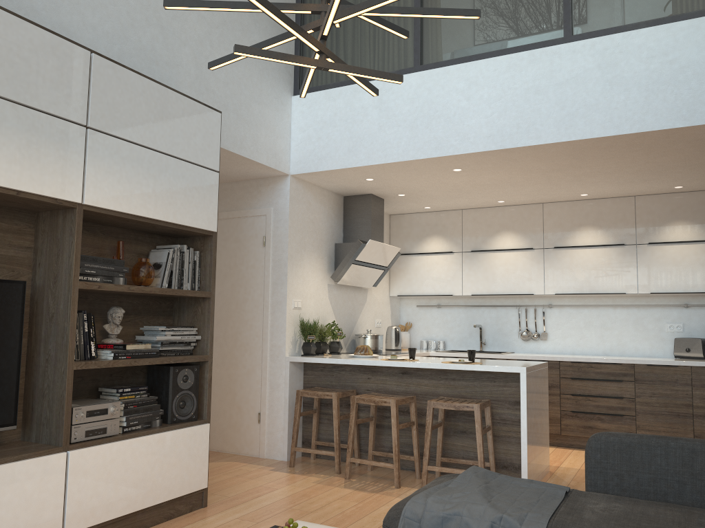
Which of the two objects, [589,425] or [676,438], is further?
[589,425]

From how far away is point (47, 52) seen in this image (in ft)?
9.37

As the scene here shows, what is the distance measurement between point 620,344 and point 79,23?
5.44 m

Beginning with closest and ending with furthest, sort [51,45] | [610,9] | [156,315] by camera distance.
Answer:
[51,45]
[156,315]
[610,9]

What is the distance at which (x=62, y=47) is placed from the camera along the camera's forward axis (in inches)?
115

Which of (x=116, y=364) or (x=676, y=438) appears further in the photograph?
(x=116, y=364)

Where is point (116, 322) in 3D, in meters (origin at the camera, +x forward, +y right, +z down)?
(3.41, -1.32, 0.32)

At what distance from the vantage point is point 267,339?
519 cm

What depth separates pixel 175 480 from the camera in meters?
3.48

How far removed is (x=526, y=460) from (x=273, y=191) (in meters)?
2.96

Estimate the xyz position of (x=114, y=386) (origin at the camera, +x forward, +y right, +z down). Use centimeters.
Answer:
(344, -134, 69)

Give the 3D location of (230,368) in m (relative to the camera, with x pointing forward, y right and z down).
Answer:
(5.35, -1.07, 0.92)

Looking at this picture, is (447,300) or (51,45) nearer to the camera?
(51,45)

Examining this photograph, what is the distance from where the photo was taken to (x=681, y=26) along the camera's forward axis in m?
3.93

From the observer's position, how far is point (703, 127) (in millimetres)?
3870

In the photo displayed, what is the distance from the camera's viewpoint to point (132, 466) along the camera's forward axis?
321 centimetres

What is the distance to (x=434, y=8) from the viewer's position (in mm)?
2101

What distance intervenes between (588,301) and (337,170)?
10.0ft

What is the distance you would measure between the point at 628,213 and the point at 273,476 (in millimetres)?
4087

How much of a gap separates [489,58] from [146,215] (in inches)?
108

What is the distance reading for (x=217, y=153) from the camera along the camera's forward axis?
12.8 feet

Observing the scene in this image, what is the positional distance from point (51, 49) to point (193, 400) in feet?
6.76

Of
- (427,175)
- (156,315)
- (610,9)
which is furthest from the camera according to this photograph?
(427,175)
